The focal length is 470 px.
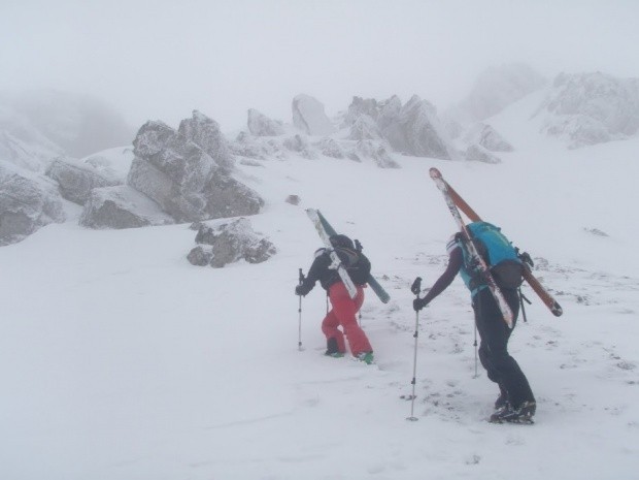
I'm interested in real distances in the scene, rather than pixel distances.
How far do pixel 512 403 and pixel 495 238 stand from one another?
2.09 meters

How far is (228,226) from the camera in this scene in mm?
18562

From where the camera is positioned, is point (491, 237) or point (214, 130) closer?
point (491, 237)

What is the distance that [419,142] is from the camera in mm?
54312

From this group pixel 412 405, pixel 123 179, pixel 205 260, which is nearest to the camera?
pixel 412 405

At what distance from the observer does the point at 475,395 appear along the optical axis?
21.8ft

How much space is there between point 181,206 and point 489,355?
21858 mm

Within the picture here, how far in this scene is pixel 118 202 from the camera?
23938mm

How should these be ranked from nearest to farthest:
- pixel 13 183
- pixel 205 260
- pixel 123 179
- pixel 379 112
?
pixel 205 260 → pixel 13 183 → pixel 123 179 → pixel 379 112

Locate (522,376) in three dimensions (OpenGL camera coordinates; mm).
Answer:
(2520, -1693, -5867)

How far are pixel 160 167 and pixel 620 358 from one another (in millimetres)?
23891

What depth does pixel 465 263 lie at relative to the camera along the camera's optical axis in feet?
21.1

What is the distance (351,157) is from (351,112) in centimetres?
2304

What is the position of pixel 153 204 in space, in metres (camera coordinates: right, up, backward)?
(-9.06, 1.91, -25.67)

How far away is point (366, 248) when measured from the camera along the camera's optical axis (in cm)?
2039

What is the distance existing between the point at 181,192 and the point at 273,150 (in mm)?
20518

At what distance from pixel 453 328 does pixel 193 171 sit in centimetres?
2030

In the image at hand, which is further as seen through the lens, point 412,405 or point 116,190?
point 116,190

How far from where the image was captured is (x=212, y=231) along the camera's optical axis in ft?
62.8

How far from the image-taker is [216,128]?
30500 millimetres

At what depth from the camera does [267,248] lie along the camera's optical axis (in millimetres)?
18266

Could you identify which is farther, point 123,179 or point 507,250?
point 123,179

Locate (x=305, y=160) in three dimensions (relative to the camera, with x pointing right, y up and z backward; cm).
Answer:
(-130, 740, -4394)
